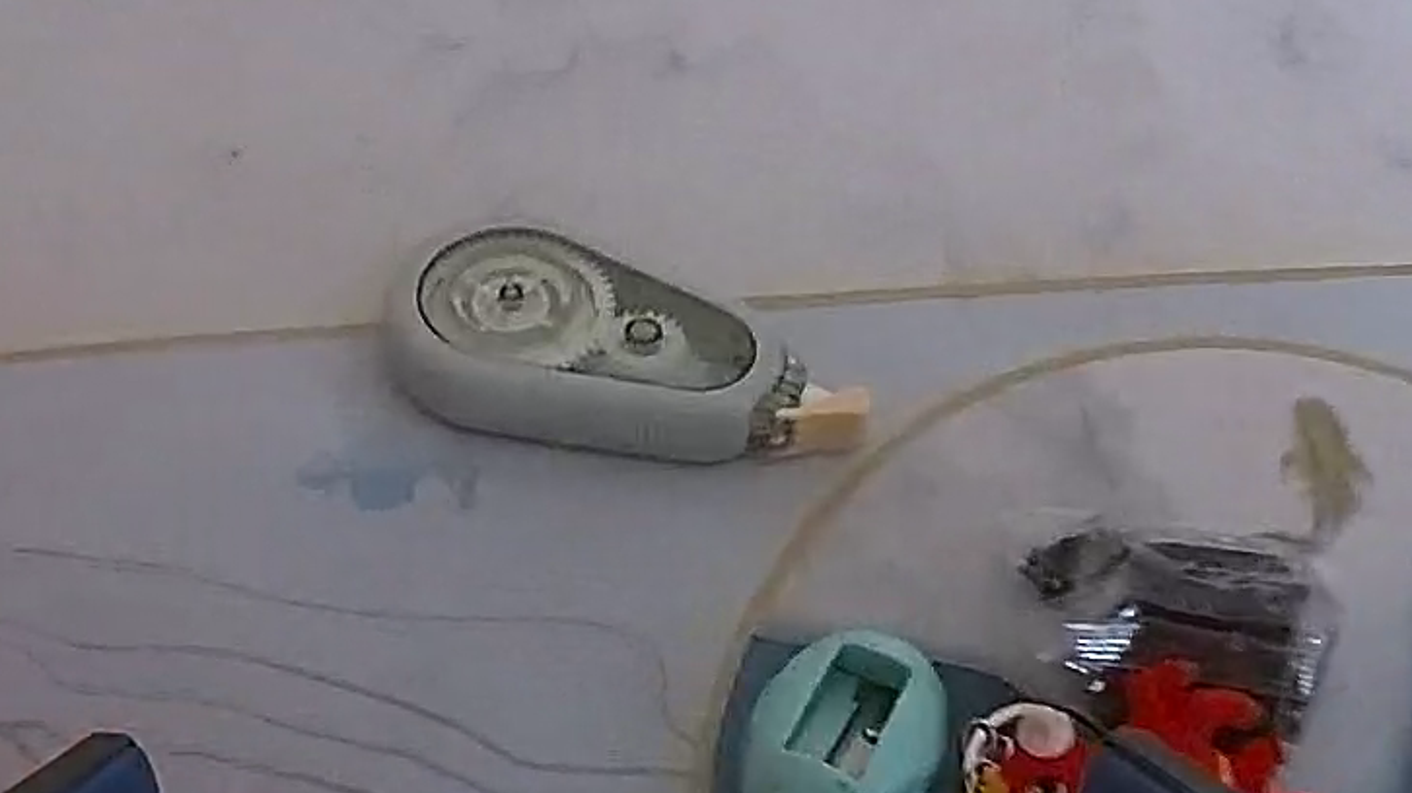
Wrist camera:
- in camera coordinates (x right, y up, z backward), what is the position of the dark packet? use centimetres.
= (9.5, -3.4, -22.3)
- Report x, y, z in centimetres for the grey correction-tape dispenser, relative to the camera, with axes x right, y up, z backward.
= (-0.6, 0.9, -27.9)
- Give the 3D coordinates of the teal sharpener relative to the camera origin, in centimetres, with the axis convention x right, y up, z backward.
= (3.3, -5.3, -21.9)
